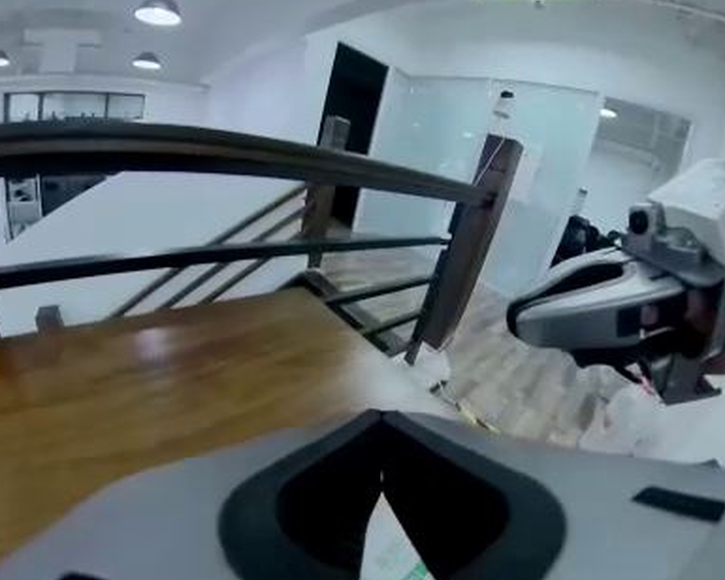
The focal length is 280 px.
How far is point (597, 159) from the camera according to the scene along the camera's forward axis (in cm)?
356.0

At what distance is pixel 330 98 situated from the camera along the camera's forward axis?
10.173 feet

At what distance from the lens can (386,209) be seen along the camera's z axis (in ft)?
12.543

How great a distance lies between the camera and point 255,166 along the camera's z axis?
0.494 metres

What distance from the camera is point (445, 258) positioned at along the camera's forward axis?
1.181 metres

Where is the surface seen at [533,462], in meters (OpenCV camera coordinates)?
(0.045, 0.046, 0.062)

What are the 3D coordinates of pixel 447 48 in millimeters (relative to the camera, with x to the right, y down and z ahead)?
(1098, -3171, 2932)

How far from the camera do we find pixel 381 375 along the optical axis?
1.394 ft

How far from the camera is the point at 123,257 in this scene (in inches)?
16.78

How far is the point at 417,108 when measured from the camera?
3.483m

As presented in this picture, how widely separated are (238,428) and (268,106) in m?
3.959

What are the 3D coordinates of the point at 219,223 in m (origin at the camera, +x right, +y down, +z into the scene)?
(-0.997, -0.459, 1.836)

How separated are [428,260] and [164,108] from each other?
642.2cm

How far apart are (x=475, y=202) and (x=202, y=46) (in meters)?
5.415

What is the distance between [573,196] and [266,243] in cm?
309.7

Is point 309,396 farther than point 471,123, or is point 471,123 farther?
point 471,123

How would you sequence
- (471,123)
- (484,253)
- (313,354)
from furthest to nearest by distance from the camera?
(471,123)
(484,253)
(313,354)

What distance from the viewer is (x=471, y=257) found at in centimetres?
136.3

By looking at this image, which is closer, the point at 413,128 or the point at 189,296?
the point at 189,296

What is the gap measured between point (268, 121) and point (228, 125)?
1.509 metres

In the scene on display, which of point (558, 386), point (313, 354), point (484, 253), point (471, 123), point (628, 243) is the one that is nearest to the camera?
point (628, 243)

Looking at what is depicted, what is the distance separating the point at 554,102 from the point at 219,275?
3.633 m

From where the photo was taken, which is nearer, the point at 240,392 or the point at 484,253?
the point at 240,392
